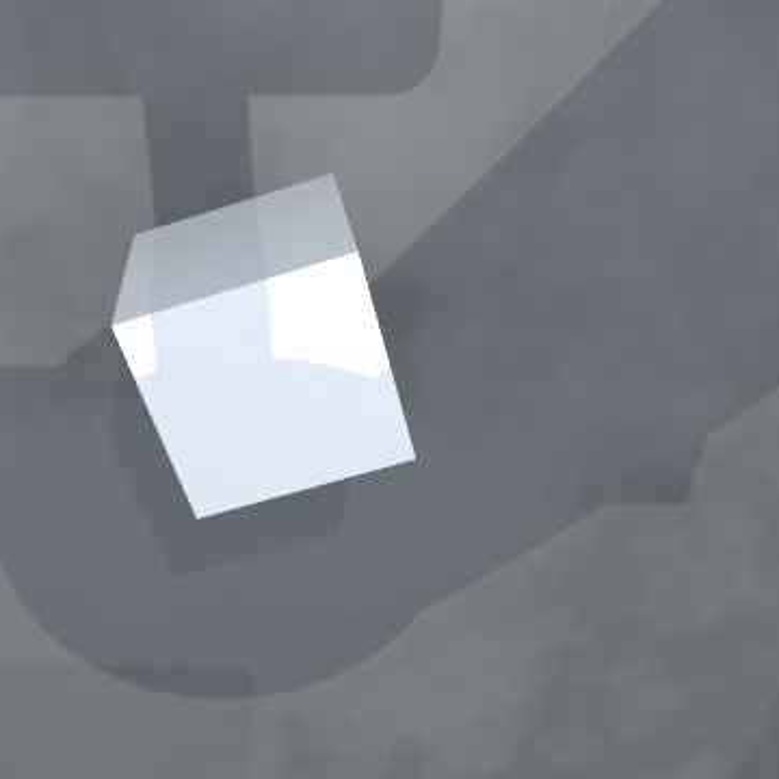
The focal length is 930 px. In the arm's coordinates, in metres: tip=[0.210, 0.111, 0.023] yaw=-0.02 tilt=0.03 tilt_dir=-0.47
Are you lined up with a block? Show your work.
Block: at (260, 349)
Where the gripper would land: (305, 423)
Offset right in the image ~ -0.006 m
Offset up in the image ~ 0.012 m
Image right, in the arm's axes = (cos(yaw), sin(yaw)) = (cos(-0.02), sin(-0.02)) = (1.000, -0.020)
Image up, in the arm's axes = (-sin(yaw), cos(yaw)) = (0.020, 1.000)
Move = offset right * image right + offset up * image up = -0.006 * (1.000, -0.020) + 0.012 * (0.020, 1.000) = (-0.006, 0.012) m
Target = tip + move = (0.210, 0.111) + (-0.006, 0.012) = (0.204, 0.123) m
Distance to move = sqrt((-0.006)**2 + 0.012**2) = 0.013 m
Lined up (within 0.02 m)? 0.013 < 0.02, so yes
